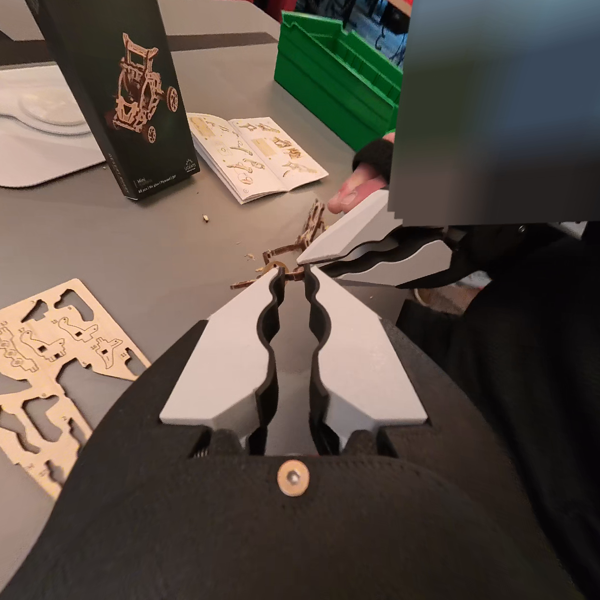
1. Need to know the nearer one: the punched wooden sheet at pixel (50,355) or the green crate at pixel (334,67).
the punched wooden sheet
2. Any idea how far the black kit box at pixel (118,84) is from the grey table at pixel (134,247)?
14.0 centimetres
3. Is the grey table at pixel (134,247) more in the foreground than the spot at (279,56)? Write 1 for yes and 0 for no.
1
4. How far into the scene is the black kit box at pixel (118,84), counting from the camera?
22.3 centimetres
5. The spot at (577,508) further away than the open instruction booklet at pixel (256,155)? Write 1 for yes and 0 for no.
0
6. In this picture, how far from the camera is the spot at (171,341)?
23.1 centimetres
